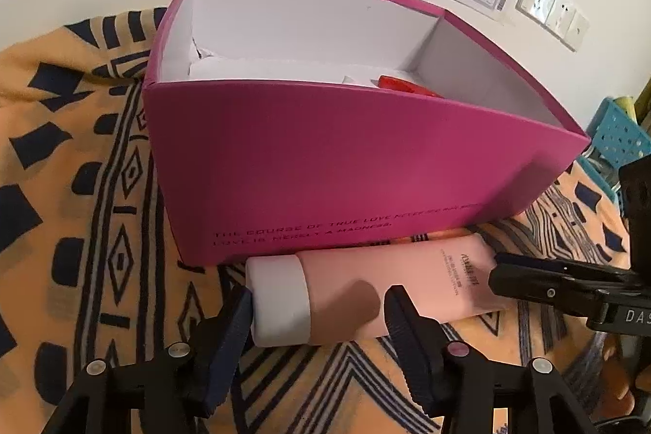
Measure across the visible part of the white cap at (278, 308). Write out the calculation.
True size ≈ 4.1 cm
Opposite edges: (274, 255), (282, 345)
Apparent size = √((282 − 274)² + (345 − 255)²) = 90 px
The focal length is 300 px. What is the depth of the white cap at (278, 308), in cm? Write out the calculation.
Distance from the camera = focal length × true size ÷ apparent size = 300 × 4.1 ÷ 90 = 13.7 cm
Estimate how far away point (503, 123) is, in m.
0.11
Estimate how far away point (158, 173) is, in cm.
8.9
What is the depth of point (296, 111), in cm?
8.4
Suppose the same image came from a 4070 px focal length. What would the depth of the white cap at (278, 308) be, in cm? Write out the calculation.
Distance from the camera = focal length × true size ÷ apparent size = 4070 × 4.1 ÷ 90 = 185.4 cm
